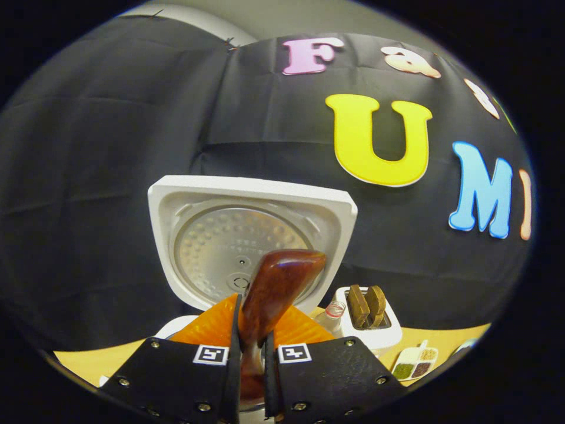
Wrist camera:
spatial distance the surface at (294, 196) to the white holder near (368, 321)	277 mm
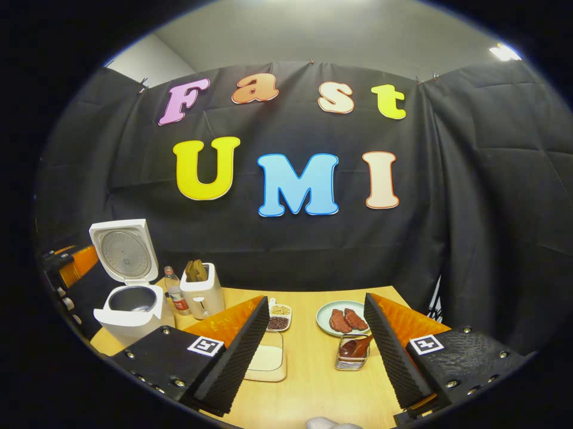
spatial distance the surface at (272, 206) to the white toaster near (203, 290)	486 mm
